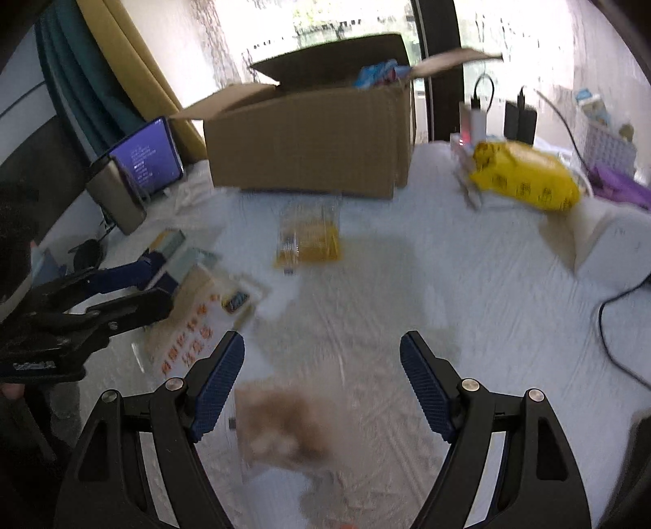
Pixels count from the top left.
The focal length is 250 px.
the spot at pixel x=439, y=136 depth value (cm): 41.6
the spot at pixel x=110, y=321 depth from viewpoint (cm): 9.1
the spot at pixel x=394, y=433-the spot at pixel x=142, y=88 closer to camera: spot at pixel x=394, y=433
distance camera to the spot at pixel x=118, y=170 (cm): 33.1
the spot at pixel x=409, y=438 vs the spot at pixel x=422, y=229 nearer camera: spot at pixel x=409, y=438
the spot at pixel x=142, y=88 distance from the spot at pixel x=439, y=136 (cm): 64.8
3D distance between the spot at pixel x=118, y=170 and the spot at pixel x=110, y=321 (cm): 42.3
